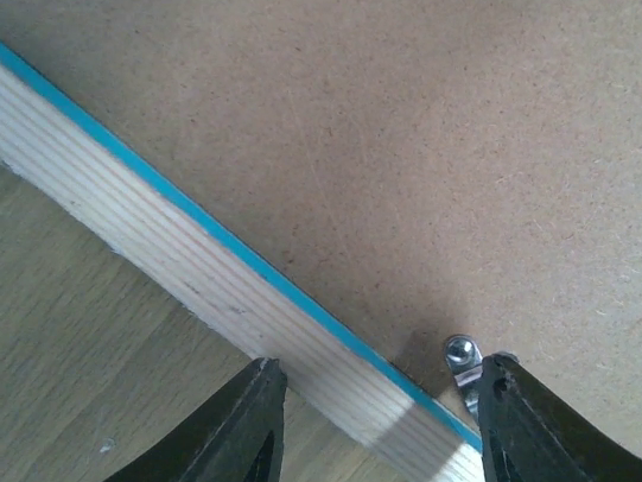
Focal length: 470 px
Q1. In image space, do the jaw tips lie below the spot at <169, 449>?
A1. no

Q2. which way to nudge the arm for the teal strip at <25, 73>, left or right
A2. left

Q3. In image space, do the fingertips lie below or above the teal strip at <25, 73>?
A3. below

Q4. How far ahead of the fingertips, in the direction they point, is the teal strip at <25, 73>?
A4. approx. 19 millimetres

